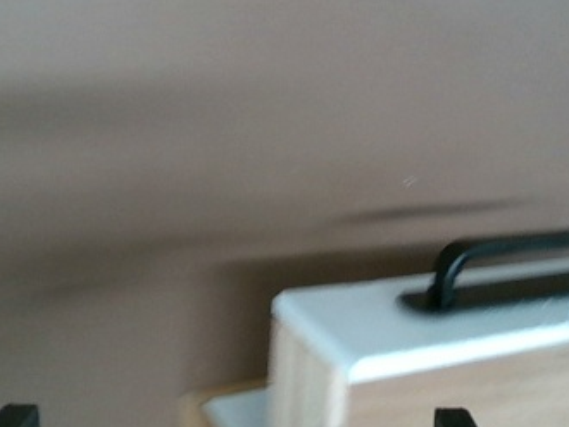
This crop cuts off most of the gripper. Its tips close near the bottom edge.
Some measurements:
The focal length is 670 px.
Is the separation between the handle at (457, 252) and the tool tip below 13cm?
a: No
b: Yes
a
